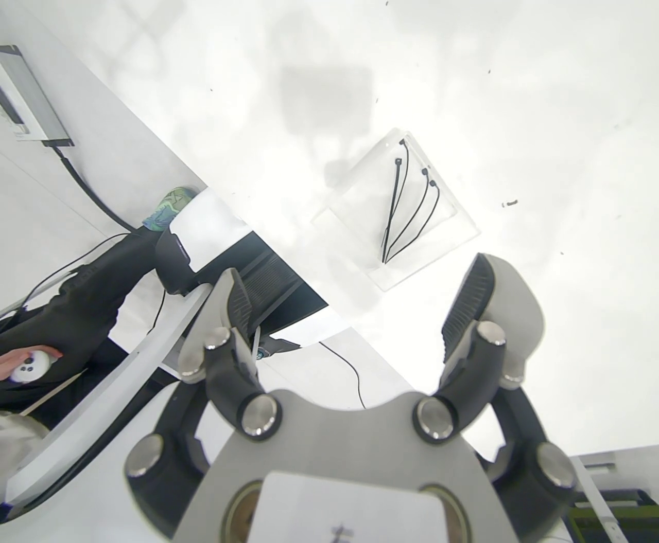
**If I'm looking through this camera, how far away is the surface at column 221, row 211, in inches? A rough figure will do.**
around 23 inches

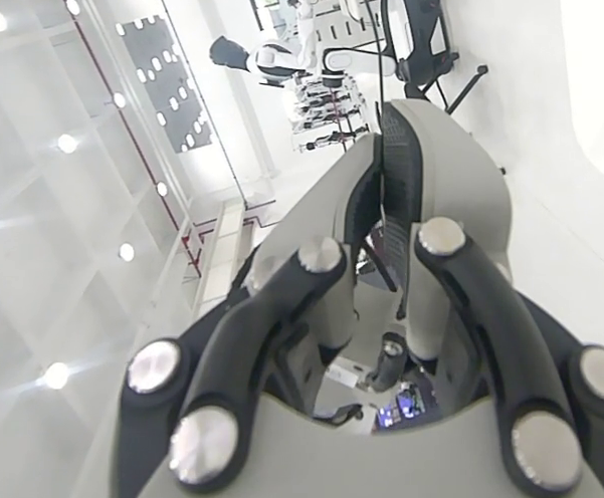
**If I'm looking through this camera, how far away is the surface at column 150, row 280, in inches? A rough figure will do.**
around 268 inches

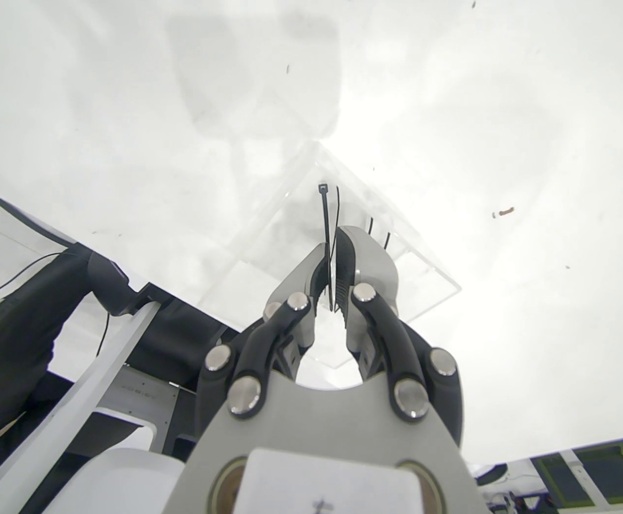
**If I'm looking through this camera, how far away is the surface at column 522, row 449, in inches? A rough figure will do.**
around 14 inches

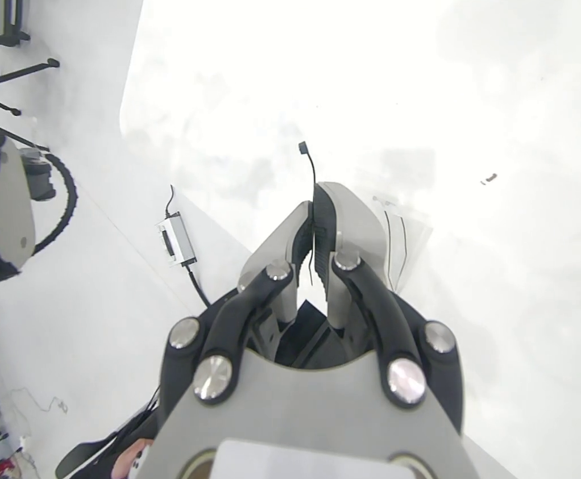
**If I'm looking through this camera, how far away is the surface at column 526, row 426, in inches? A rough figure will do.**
around 9 inches

